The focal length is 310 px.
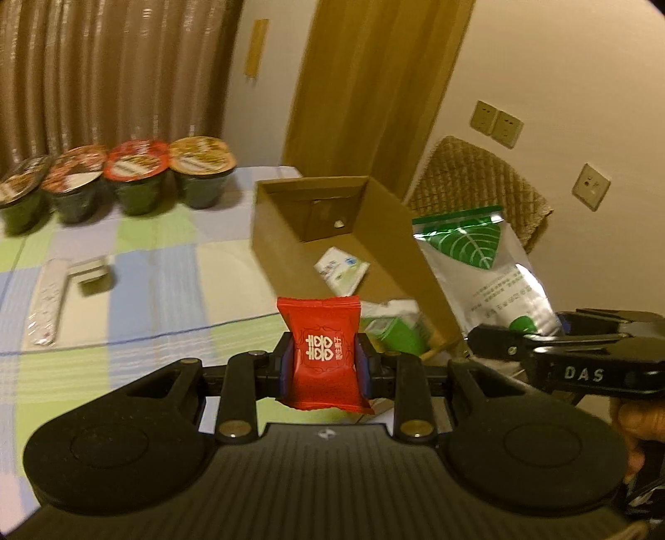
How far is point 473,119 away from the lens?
0.792 metres

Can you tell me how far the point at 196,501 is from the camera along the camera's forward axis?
0.038 meters

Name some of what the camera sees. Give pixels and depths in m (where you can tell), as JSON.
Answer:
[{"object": "red candy packet", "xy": [322, 353], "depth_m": 0.143}, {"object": "checked tablecloth", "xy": [137, 291], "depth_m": 0.386}, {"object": "remote control", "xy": [46, 303]}, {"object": "cardboard box", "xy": [291, 233], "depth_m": 0.354}, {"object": "white-and-green carton", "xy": [341, 270], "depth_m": 0.482}]

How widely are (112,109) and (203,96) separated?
462 mm

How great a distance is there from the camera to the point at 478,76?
2.401 ft

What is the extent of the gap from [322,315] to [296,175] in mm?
666

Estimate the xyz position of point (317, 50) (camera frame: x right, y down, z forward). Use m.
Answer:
(-0.022, -0.509, 0.610)

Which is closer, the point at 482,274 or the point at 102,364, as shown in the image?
the point at 482,274

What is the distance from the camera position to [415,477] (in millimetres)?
46

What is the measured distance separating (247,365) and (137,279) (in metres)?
0.399

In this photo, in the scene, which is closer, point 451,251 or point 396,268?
point 451,251

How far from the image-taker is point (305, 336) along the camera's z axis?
148mm

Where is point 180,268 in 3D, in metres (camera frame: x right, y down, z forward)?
(-0.225, 0.004, 0.440)

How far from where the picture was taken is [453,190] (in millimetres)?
843

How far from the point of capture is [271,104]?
80.7 centimetres

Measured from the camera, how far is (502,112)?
0.703 metres

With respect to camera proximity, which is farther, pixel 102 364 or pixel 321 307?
pixel 102 364

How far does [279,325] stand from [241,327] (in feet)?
0.169
